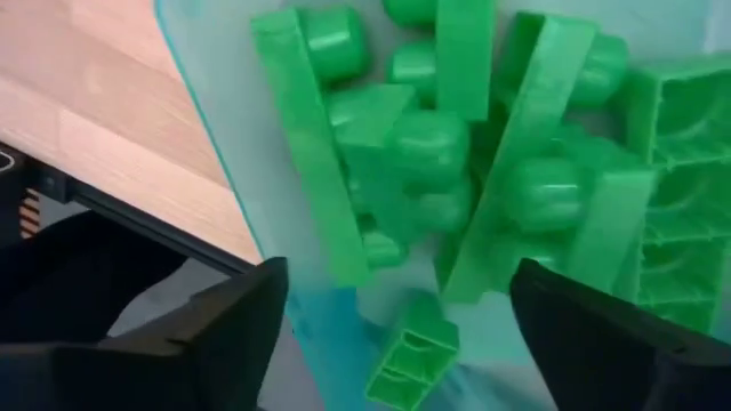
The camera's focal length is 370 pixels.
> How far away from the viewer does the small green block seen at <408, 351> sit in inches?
7.3 inches
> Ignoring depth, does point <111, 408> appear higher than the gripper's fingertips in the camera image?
no
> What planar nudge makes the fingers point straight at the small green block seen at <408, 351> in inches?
0.4 inches right, then 3.1 inches down
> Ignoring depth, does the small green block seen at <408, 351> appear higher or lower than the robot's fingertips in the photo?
lower
